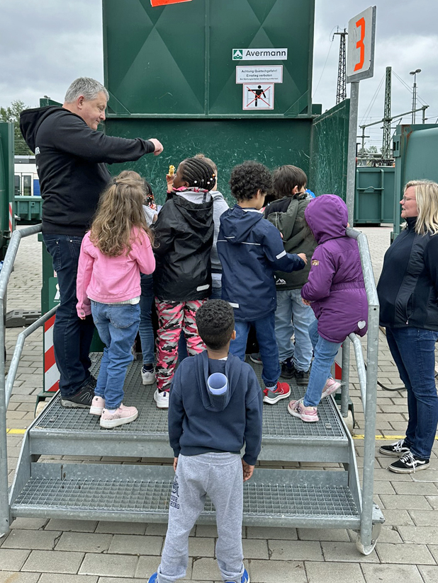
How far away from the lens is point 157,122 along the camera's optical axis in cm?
526

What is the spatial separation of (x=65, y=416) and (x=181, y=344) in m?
1.09

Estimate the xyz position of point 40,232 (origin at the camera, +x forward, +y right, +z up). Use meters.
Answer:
(3.70, -1.07, 0.36)

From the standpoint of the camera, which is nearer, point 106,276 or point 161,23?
point 106,276

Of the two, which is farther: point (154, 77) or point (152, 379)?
point (154, 77)

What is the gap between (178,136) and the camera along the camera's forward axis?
529 centimetres

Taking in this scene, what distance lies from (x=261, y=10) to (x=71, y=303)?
10.1 feet

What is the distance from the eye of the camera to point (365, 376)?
312 cm

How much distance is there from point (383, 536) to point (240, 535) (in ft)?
3.16

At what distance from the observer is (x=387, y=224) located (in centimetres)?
1865

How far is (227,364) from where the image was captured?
251 cm

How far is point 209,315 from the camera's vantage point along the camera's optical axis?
8.17 feet

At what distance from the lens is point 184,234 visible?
3.46 m

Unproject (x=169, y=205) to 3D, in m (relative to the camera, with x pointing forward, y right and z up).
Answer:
(3.46, -0.28, 0.49)

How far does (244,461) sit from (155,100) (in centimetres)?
352

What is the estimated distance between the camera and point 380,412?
4951 mm

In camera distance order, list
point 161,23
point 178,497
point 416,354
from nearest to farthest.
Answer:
point 178,497, point 416,354, point 161,23

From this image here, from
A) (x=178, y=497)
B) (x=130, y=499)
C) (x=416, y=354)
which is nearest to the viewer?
(x=178, y=497)

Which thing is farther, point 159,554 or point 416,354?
point 416,354

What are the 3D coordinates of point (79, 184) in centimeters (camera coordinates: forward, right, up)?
(341, -78, 60)

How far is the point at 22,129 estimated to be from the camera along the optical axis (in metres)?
3.52

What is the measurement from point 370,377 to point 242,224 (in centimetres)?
109

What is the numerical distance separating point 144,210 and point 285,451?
4.94ft
